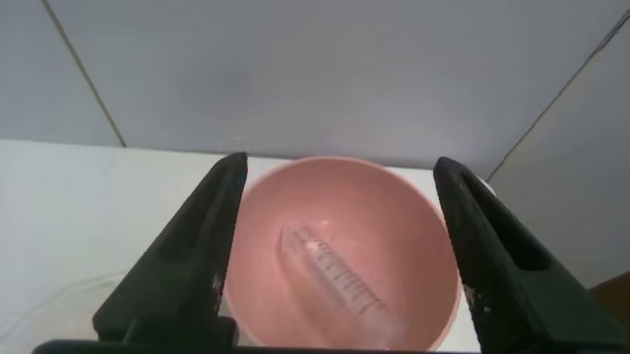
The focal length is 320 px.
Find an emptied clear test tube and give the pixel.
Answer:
(333, 277)

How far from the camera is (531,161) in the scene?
33.2cm

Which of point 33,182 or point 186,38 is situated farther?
point 33,182

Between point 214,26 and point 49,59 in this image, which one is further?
point 49,59

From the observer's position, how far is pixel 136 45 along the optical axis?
0.239 metres

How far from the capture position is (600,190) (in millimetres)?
287

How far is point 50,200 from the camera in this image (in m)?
0.284

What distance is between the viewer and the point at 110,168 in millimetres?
311

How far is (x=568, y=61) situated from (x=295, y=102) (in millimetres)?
219

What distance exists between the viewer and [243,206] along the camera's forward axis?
8.41 inches

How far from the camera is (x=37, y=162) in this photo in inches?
12.06

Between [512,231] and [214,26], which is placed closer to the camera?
[512,231]

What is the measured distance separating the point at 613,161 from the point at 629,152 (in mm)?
13

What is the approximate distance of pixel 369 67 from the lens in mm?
253

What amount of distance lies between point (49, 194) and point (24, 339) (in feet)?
0.413

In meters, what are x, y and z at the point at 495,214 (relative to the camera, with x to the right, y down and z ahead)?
(0.052, 0.010, 0.090)

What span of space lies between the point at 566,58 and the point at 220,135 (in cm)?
30.0

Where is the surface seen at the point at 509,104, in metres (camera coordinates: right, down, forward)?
(0.175, -0.068, 0.283)
